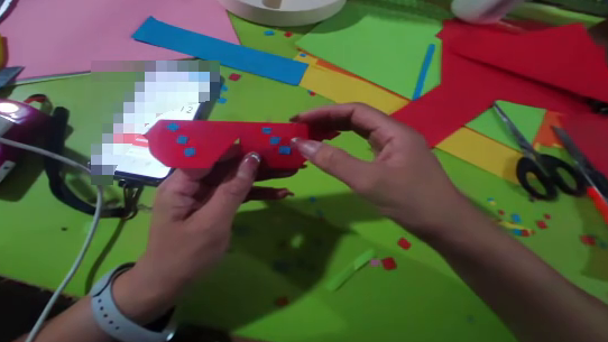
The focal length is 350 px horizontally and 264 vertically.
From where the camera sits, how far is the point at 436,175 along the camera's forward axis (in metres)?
0.234

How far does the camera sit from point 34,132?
314 mm

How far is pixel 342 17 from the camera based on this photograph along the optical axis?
0.425m

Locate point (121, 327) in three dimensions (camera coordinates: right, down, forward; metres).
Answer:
(-0.112, 0.120, 0.251)

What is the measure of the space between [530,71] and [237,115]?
1.183 ft

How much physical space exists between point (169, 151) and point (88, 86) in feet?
0.683

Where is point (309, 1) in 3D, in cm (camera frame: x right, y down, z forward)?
(1.0, -26.7, 37.8)

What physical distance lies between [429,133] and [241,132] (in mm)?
236

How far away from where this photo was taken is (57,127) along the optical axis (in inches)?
12.90

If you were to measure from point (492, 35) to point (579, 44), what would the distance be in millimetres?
99

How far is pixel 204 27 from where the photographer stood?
378 mm

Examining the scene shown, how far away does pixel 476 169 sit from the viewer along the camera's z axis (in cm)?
39.6

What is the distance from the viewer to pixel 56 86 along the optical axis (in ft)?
1.099

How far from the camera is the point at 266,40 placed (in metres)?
0.391

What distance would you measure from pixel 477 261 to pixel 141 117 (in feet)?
1.029

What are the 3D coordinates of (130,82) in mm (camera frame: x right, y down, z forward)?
(-188, -122, 352)

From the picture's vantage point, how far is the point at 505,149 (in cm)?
40.7

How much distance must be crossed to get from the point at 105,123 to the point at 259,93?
0.536 ft
